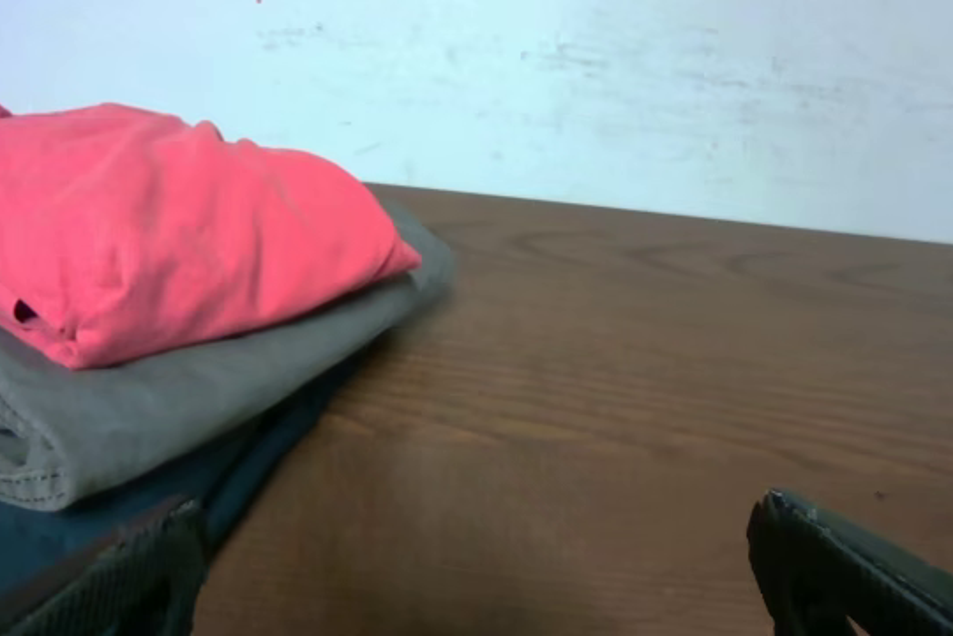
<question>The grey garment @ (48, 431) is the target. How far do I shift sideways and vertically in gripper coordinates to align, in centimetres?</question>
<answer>12.6 centimetres to the left, then 3.0 centimetres down</answer>
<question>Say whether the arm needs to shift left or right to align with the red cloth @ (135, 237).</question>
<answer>left</answer>
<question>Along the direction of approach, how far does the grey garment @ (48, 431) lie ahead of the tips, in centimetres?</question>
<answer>6.3 centimetres</answer>
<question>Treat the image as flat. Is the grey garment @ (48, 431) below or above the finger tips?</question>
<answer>above</answer>
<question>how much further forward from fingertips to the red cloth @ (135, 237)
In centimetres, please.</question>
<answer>12.4 centimetres</answer>
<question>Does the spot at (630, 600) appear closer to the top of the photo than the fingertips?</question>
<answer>no</answer>
